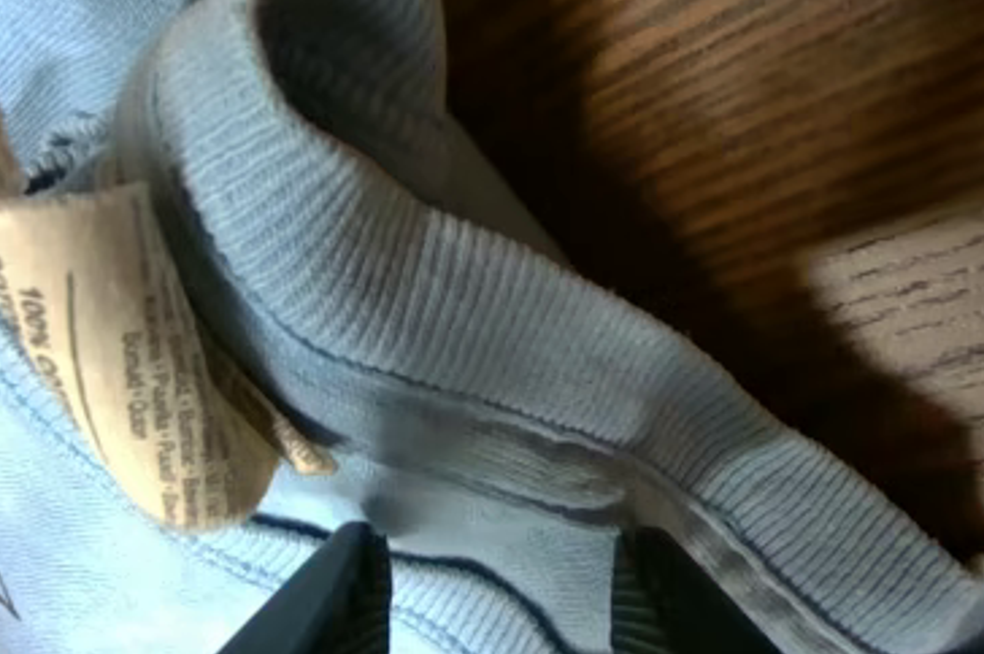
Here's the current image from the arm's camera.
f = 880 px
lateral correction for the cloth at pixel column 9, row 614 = left
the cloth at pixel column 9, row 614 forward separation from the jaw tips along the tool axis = 3.5 centimeters
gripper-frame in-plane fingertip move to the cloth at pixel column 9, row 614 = 8.2 centimeters to the left and 4.5 centimeters down
